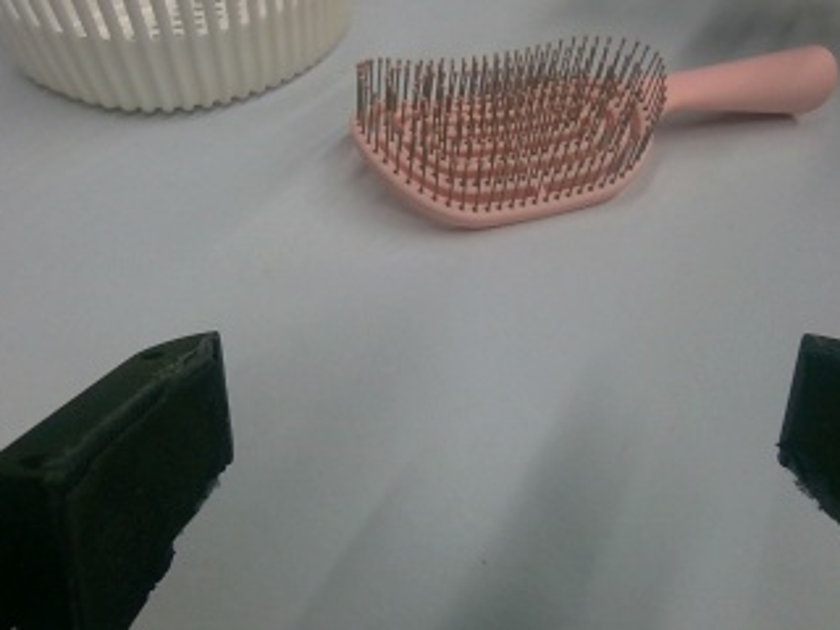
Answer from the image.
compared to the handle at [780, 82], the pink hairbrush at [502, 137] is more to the left in this shot.
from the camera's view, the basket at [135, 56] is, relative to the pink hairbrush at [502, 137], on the left.
